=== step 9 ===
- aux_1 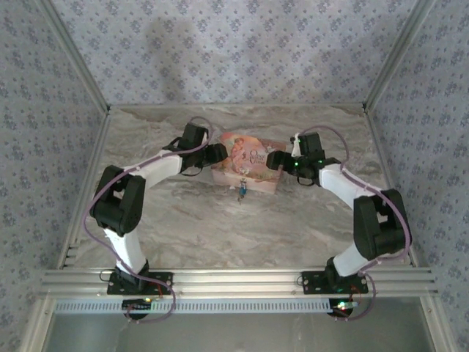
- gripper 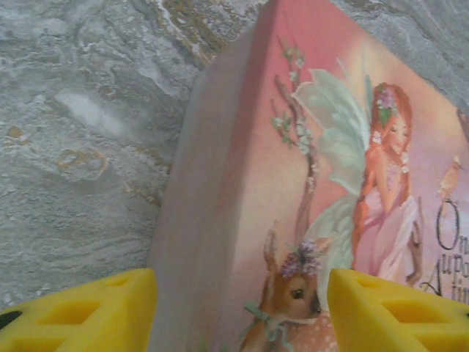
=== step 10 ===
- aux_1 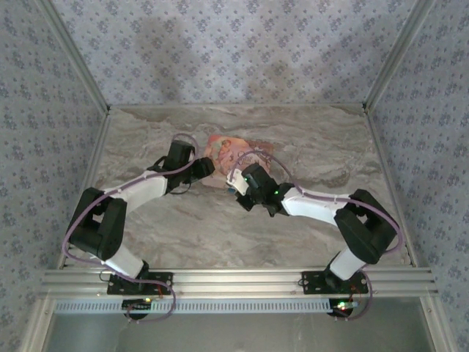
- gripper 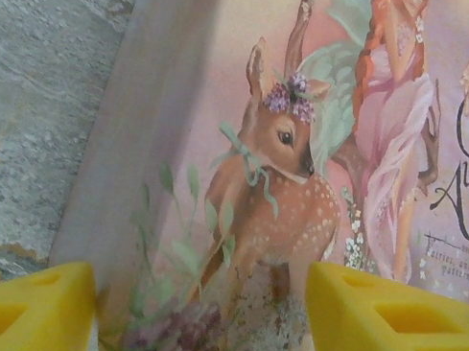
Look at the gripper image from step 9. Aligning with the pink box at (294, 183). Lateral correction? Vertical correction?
1.7 cm to the right, then 2.7 cm up

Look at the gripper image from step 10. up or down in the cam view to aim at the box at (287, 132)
Up

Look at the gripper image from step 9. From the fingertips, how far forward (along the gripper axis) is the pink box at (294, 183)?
1.8 cm

